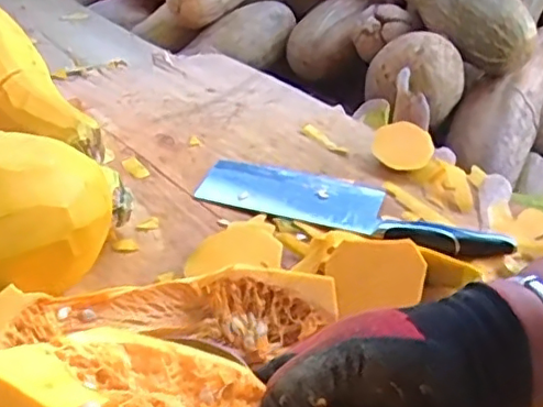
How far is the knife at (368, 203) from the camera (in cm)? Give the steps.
Edge pixels: (205, 177), (515, 244)
True size across the line of sight ≈ 30.1 cm
Size in pixels = √((515 - 205)² + (244 - 177)²) = 317 px
Focal length ≈ 650 px
Depth = focal length · true size / size in pixels = 650 · 30.1 / 317 = 61.7 cm
